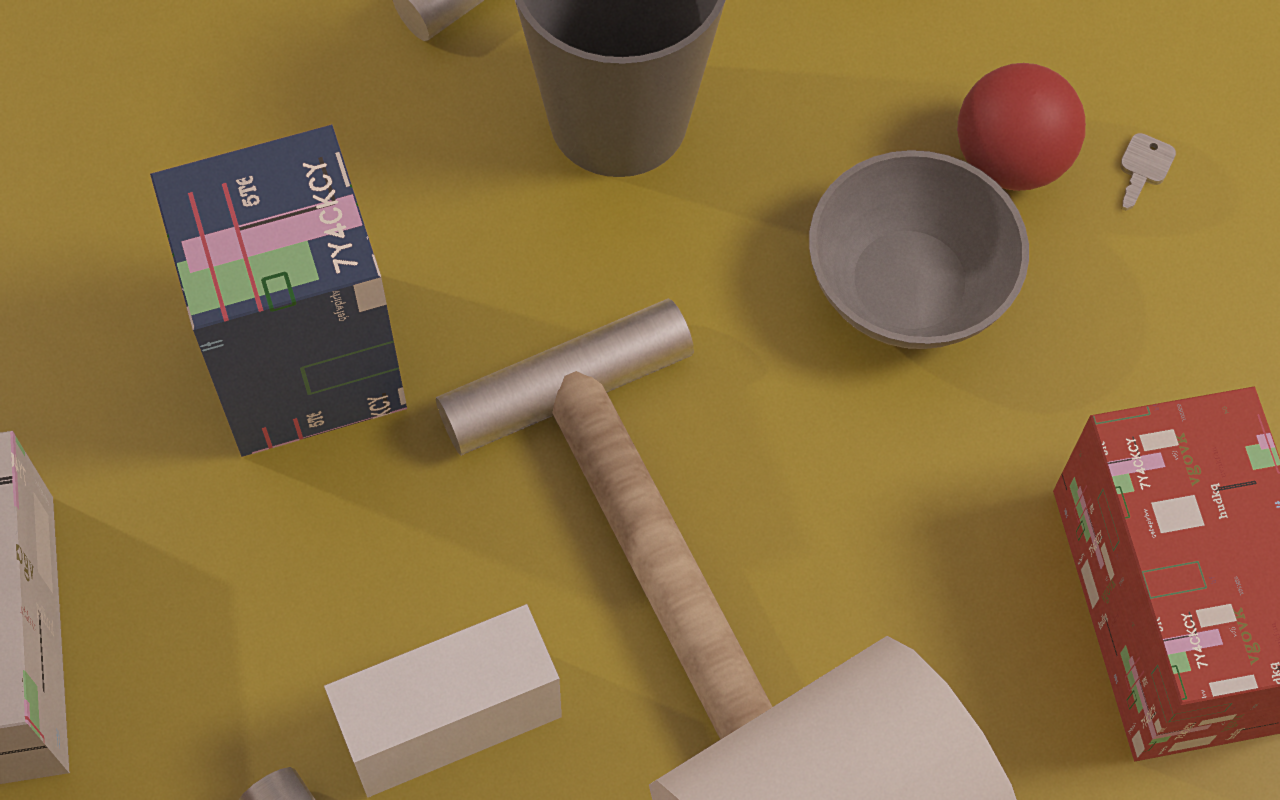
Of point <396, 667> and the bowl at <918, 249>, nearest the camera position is point <396, 667>.
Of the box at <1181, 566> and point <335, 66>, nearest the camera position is the box at <1181, 566>.
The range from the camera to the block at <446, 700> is 0.825 m.
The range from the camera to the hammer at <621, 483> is 0.893 m.
